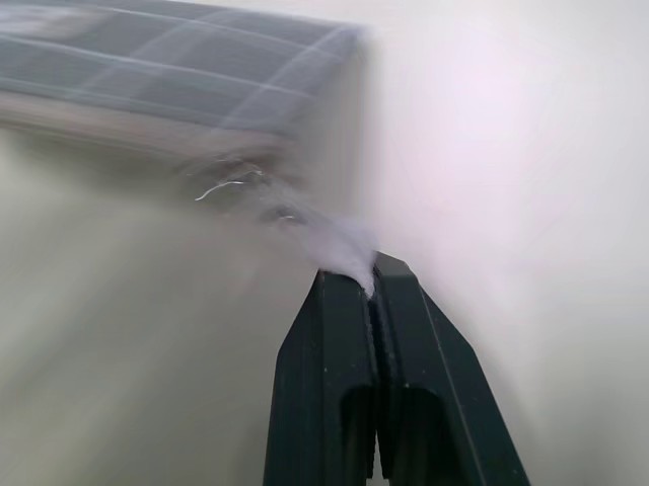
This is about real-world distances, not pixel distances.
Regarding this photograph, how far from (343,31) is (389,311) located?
5.62 inches

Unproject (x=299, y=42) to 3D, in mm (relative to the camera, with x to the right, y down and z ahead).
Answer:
(-8, -78, 155)

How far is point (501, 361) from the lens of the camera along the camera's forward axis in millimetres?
99

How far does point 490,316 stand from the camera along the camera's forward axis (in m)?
0.106

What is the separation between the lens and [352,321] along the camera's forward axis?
65 mm

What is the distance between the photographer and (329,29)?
16.6cm

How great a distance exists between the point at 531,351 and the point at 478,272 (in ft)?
0.082

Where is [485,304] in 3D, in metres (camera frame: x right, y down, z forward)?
(0.045, 0.017, 0.109)

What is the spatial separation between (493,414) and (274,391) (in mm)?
32

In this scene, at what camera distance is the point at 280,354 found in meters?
0.064

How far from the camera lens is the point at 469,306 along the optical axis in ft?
0.356

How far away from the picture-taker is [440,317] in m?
0.067

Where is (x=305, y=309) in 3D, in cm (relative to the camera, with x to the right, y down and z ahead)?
(-0.2, 1.2, 7.1)

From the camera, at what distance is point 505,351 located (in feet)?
0.330

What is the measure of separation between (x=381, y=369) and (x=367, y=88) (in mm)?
128

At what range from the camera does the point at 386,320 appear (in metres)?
0.066
